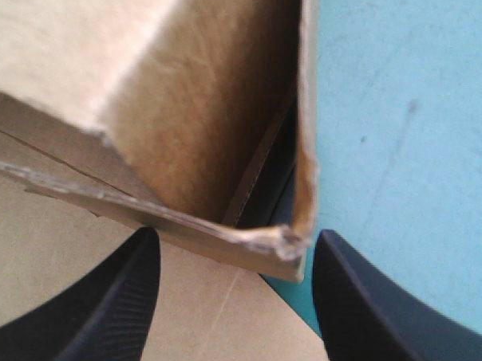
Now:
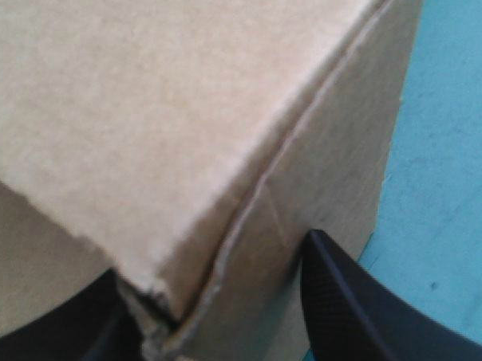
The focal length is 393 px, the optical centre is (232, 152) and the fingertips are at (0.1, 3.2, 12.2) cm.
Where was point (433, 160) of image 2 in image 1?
[353, 35]
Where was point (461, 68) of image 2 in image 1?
out of view
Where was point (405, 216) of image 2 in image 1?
[335, 88]
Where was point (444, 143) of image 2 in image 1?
[361, 18]
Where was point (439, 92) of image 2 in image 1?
out of view
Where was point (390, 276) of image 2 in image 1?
[328, 139]
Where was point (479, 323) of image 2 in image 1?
[402, 161]
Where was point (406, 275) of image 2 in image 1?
[340, 136]
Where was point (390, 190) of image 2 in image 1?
[320, 68]
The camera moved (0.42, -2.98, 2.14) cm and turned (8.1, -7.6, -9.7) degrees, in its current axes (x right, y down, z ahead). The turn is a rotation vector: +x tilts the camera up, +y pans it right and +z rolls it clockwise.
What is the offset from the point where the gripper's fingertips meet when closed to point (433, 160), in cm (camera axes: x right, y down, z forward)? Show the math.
Same point in image 1: (353, 35)
Lens distortion: small
With the camera's turn undone = (353, 35) rotated by (-8.1, 7.6, 9.7) degrees = (422, 115)
Disparity in y = 115 - 160 = -45 px
Pixels from centre = 115 - 152 = -37 px
Depth = (focal length * move down - pixels from centre * move ahead) / disparity = (393 * (-2.98) - (-37) * 2.14) / (-45) = (-1171.14 - (-79.18)) / (-45) = -1091.96 / (-45) = 24.3 cm
Right of the camera = (x - centre x) * depth / focal length = (433 - 232) * 24.3 / 393 = 12.4 cm
Down from the camera = (y - centre y) * depth / focal length = (160 - 152) * 24.3 / 393 = 0.5 cm
From the fingertips = (right, down, depth) - fingertips = (12.4, 0.5, 24.3) - (0.1, 3.2, 12.2) = (12.3, -2.7, 12.1) cm
Between the fingers? no
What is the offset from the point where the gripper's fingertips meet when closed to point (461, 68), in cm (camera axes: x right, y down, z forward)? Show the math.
Same point in image 1: out of view, so can't triangulate
Depth ≈ 27.3 cm
Right of the camera ≈ 15.7 cm
Down from the camera ≈ -5.8 cm
From the fingertips = (right, down, depth) - fingertips = (15.7, -5.8, 27.3) - (0.1, 3.2, 12.2) = (15.6, -9.0, 15.1) cm
Between the fingers? no
